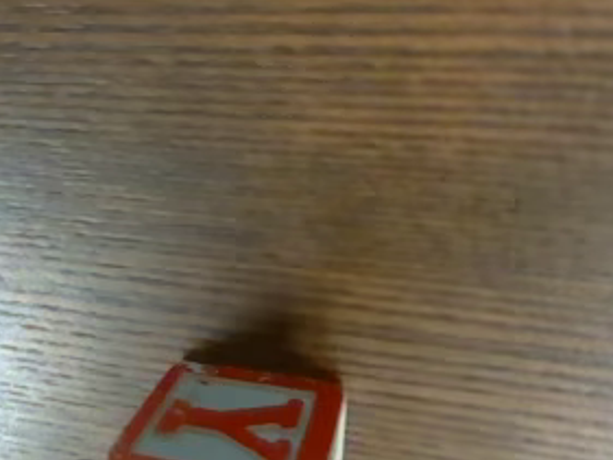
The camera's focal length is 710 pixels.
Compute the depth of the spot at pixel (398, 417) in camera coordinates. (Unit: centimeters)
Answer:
Depth: 11.8 centimeters.
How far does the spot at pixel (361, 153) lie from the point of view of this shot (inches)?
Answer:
I'd say 4.1 inches.
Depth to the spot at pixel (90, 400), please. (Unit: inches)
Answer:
5.0 inches.
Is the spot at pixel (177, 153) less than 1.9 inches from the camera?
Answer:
No
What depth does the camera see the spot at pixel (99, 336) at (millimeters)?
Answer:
The camera is 123 millimeters from the spot at pixel (99, 336).
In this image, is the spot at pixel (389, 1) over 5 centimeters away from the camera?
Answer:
Yes
